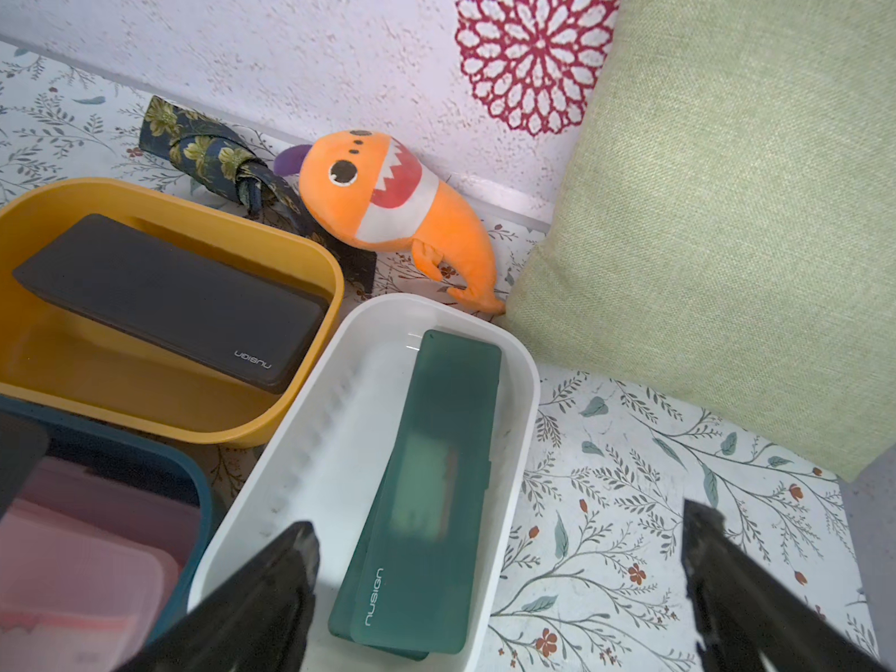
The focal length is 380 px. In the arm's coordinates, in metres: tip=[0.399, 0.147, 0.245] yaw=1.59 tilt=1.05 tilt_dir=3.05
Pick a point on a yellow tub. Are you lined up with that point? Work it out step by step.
Yellow tub: at (140, 403)
Where the gripper would land if lowered vertically: (446, 574)
Gap right in the image ≈ -0.242 m
Gap up in the image ≈ 0.103 m
Image right, in the arm's axes = (cos(yaw), sin(yaw)) = (cos(1.59), sin(1.59)) = (-0.019, 1.000)
Image up, in the arm's axes = (-sin(yaw), cos(yaw)) = (-1.000, -0.019)
Move = gap right * image right + gap up * image up = -0.242 * (-0.019, 1.000) + 0.103 * (-1.000, -0.019) = (-0.098, -0.244) m
New position = tip + move = (0.399, 0.147) + (-0.098, -0.244) = (0.301, -0.097) m
Distance to move = sqrt((-0.098)^2 + (-0.244)^2) = 0.263 m
Lined up (within 0.02 m)? 0.263 >= 0.02, so no
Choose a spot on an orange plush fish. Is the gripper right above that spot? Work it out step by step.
Orange plush fish: at (385, 193)
Where the gripper would land if lowered vertically: (446, 574)
Gap right in the image ≈ -0.083 m
Gap up in the image ≈ 0.276 m
Image right, in the arm's axes = (cos(yaw), sin(yaw)) = (cos(1.59), sin(1.59)) = (-0.019, 1.000)
Image up, in the arm's axes = (-sin(yaw), cos(yaw)) = (-1.000, -0.019)
Move = gap right * image right + gap up * image up = -0.083 * (-0.019, 1.000) + 0.276 * (-1.000, -0.019) = (-0.274, -0.088) m
New position = tip + move = (0.399, 0.147) + (-0.274, -0.088) = (0.125, 0.059) m
Distance to move = sqrt((-0.274)^2 + (-0.088)^2) = 0.288 m
Lined up (within 0.02 m)? 0.288 >= 0.02, so no
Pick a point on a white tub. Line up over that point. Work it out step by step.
White tub: at (328, 443)
Where the gripper would land if lowered vertically: (446, 574)
Gap right in the image ≈ -0.099 m
Gap up in the image ≈ 0.085 m
Image right, in the arm's axes = (cos(yaw), sin(yaw)) = (cos(1.59), sin(1.59)) = (-0.019, 1.000)
Image up, in the arm's axes = (-sin(yaw), cos(yaw)) = (-1.000, -0.019)
Move = gap right * image right + gap up * image up = -0.099 * (-0.019, 1.000) + 0.085 * (-1.000, -0.019) = (-0.083, -0.101) m
New position = tip + move = (0.399, 0.147) + (-0.083, -0.101) = (0.316, 0.046) m
Distance to move = sqrt((-0.083)^2 + (-0.101)^2) = 0.131 m
Lined up already (within 0.02 m)? 0.131 >= 0.02, so no
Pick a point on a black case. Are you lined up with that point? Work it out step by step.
Black case: at (163, 304)
Where the gripper would land if lowered vertically: (446, 574)
Gap right in the image ≈ -0.223 m
Gap up in the image ≈ 0.155 m
Image right, in the arm's axes = (cos(yaw), sin(yaw)) = (cos(1.59), sin(1.59)) = (-0.019, 1.000)
Image up, in the arm's axes = (-sin(yaw), cos(yaw)) = (-1.000, -0.019)
Move = gap right * image right + gap up * image up = -0.223 * (-0.019, 1.000) + 0.155 * (-1.000, -0.019) = (-0.151, -0.226) m
New position = tip + move = (0.399, 0.147) + (-0.151, -0.226) = (0.248, -0.079) m
Distance to move = sqrt((-0.151)^2 + (-0.226)^2) = 0.272 m
Lined up (within 0.02 m)? 0.272 >= 0.02, so no
